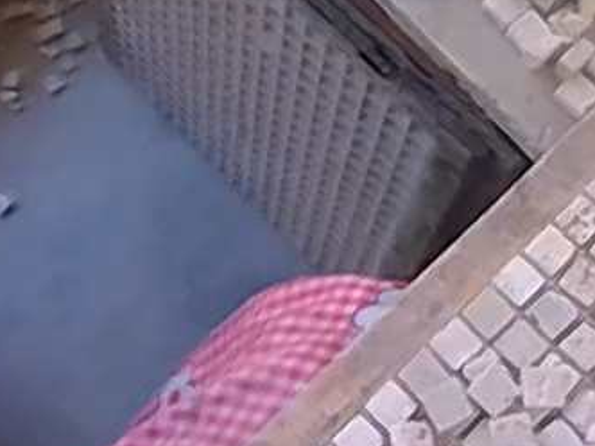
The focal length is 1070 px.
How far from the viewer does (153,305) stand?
37.99 inches

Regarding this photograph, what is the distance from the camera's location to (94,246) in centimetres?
98.8

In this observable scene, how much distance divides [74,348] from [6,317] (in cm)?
7.0

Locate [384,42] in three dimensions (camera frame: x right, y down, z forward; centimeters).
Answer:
(5.2, -10.8, 63.4)

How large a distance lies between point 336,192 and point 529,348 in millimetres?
399

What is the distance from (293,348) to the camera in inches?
18.67

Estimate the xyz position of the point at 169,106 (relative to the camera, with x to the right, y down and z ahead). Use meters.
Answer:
(-0.120, -0.109, 0.993)

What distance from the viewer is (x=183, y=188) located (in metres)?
0.99

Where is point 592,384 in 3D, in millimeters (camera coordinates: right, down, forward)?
(112, 61, 410)

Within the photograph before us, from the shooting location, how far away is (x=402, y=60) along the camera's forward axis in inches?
24.89

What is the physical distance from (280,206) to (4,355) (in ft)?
0.93

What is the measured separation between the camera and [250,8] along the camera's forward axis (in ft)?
2.33

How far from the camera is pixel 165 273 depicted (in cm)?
97.1

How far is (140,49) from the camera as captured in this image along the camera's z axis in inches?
37.86

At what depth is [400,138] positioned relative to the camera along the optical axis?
66.4cm
